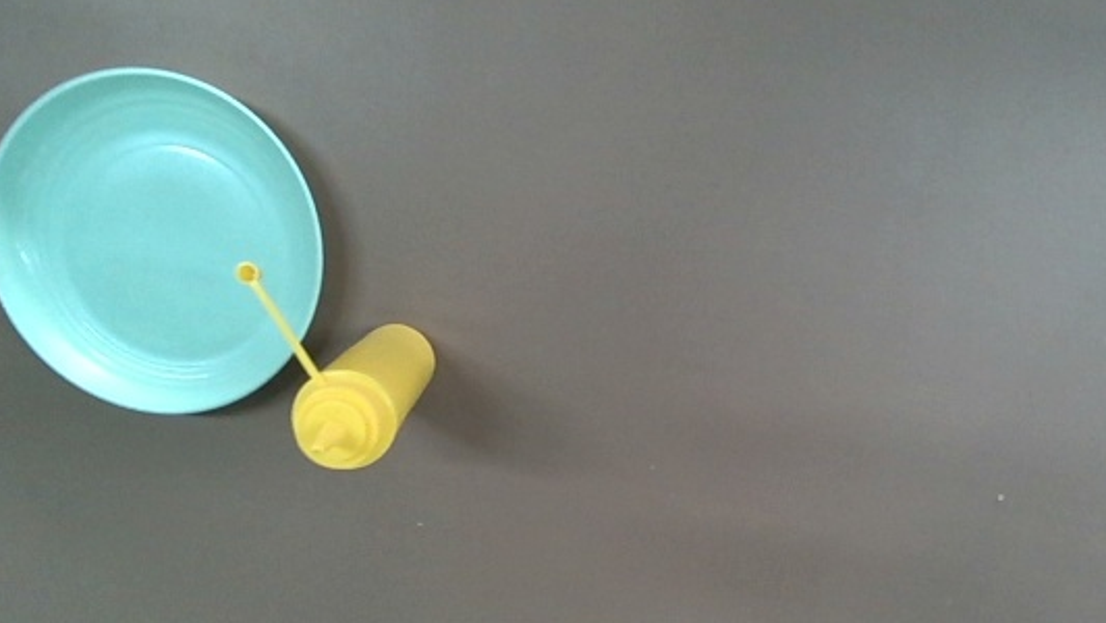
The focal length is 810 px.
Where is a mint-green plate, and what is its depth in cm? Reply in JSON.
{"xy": [125, 227], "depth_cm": 48.2}
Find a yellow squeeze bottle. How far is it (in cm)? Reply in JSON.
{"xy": [362, 401], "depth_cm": 35.8}
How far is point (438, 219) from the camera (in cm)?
48.5
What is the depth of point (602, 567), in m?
0.532
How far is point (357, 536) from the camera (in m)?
0.529
